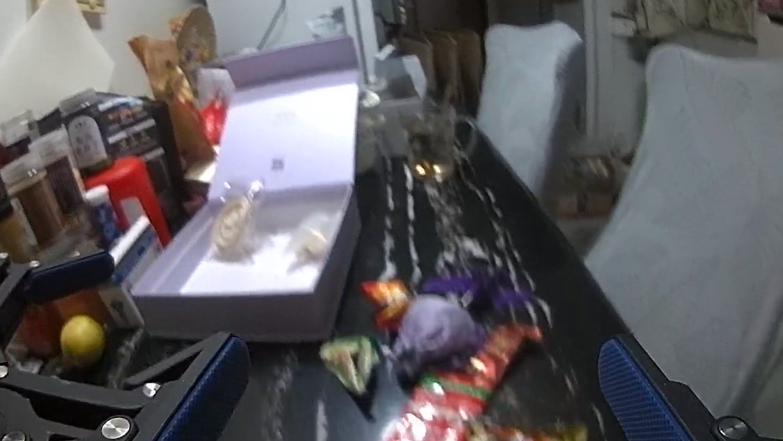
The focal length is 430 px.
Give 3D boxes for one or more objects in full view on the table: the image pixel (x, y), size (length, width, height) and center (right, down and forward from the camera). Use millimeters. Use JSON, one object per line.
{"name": "green wrapped candy", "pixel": [353, 360], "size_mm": [63, 40, 25], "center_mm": [-29, 120, 340]}
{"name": "purple wrapped candy", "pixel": [433, 330], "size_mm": [70, 60, 38], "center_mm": [37, 102, 338]}

